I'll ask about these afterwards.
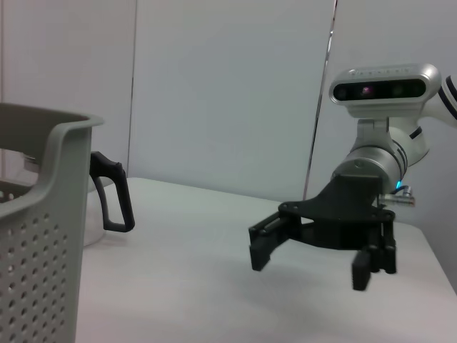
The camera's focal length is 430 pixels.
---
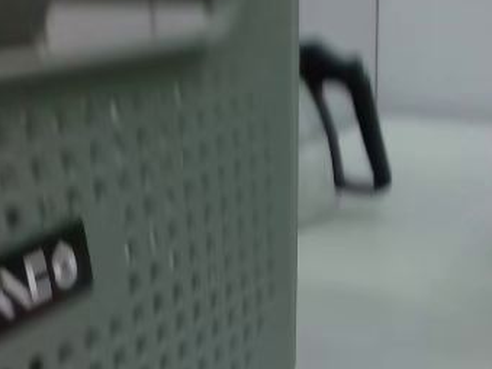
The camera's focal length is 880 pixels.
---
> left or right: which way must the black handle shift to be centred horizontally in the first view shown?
Right.
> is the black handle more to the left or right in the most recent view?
Right.
